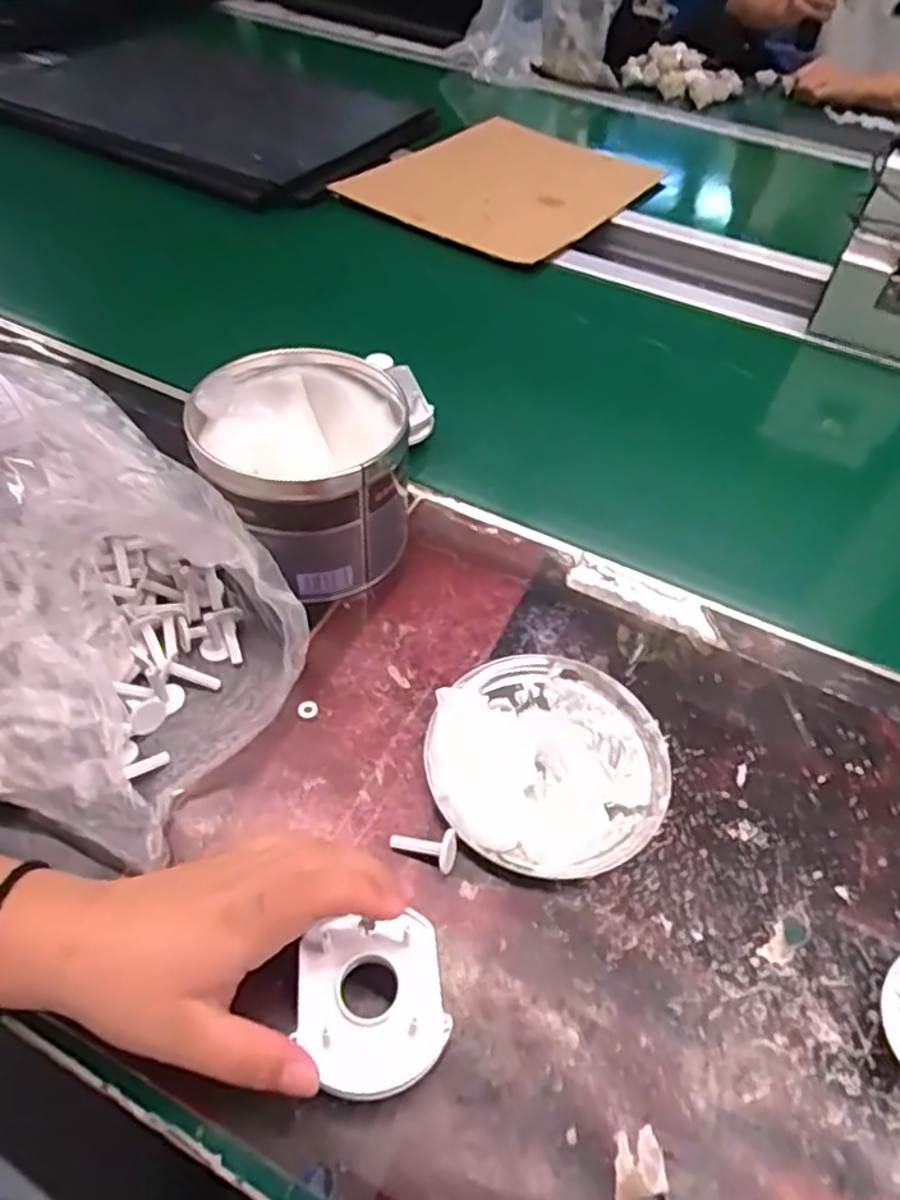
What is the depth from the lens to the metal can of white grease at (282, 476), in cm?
47.7
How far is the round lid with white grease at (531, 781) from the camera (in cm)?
40.7
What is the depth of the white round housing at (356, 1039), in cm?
31.4
